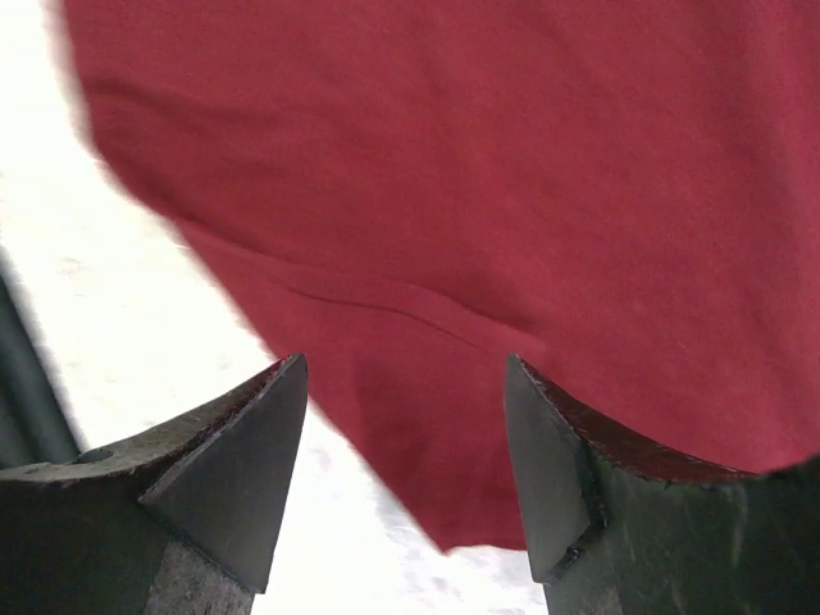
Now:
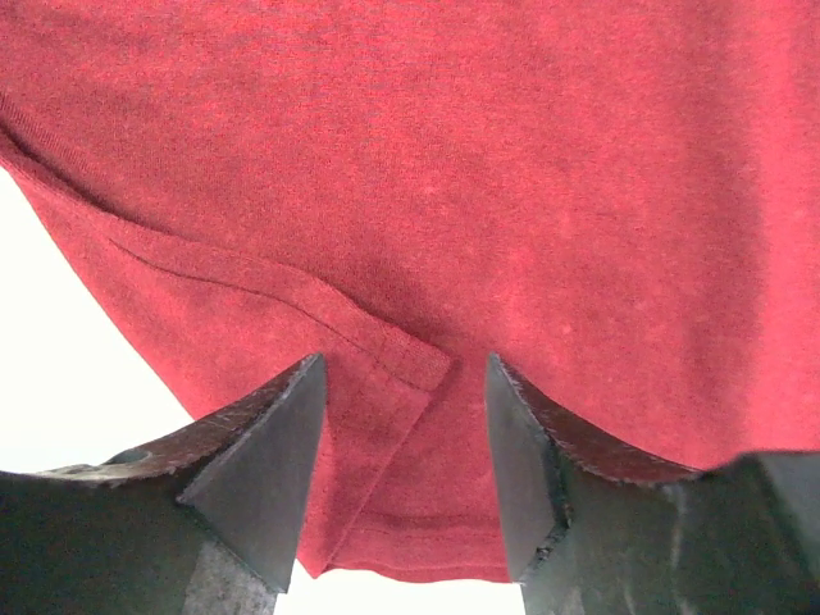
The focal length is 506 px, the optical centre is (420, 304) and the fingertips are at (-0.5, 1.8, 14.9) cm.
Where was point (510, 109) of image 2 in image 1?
[574, 133]
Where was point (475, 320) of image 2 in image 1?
[568, 312]
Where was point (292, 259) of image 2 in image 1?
[408, 276]
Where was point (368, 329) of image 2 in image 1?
[479, 329]
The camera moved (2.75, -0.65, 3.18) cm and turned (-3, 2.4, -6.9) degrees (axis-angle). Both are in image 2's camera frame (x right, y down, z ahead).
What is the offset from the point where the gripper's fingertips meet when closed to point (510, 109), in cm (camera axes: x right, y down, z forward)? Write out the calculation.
In image 1: (574, 133)
Lens distortion: small
Without the rotation = (574, 133) rotated by (3, -2.4, 6.9) degrees = (575, 124)
Disparity in x = 575 - 510 = 65 px
Pixels from centre = 575 - 420 = 155 px
Depth = (focal length * move right - pixels from centre * move ahead) / disparity = (506 * 2.75 - 155 * 3.18) / 65 = (1391.5 - 492.9) / 65 = 898.6 / 65 = 13.8 cm
Right of the camera = (x - centre x) * depth / focal length = (510 - 420) * 13.8 / 506 = 2.5 cm
Down from the camera = (y - centre y) * depth / focal length = (109 - 304) * 13.8 / 506 = -5.3 cm
From the fingertips = (right, down, depth) - fingertips = (2.5, -5.3, 13.8) - (-0.5, 1.8, 14.9) = (3.0, -7.1, -1.1) cm
Is that point where the fingertips would close? no
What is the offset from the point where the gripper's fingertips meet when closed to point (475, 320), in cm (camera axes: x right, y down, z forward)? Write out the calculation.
In image 1: (568, 312)
Lens distortion: small
Without the rotation = (568, 312) rotated by (3, -2.4, 6.9) degrees = (545, 302)
Disparity in x = 545 - 475 = 70 px
Pixels from centre = 545 - 420 = 125 px
Depth = (focal length * move right - pixels from centre * move ahead) / disparity = (506 * 2.75 - 125 * 3.18) / 70 = (1391.5 - 397.5) / 70 = 994 / 70 = 14.2 cm
Right of the camera = (x - centre x) * depth / focal length = (475 - 420) * 14.2 / 506 = 1.5 cm
Down from the camera = (y - centre y) * depth / focal length = (320 - 304) * 14.2 / 506 = 0.4 cm
From the fingertips = (right, down, depth) - fingertips = (1.5, 0.4, 14.2) - (-0.5, 1.8, 14.9) = (2.0, -1.4, -0.7) cm
Is that point where the fingertips would close? maybe
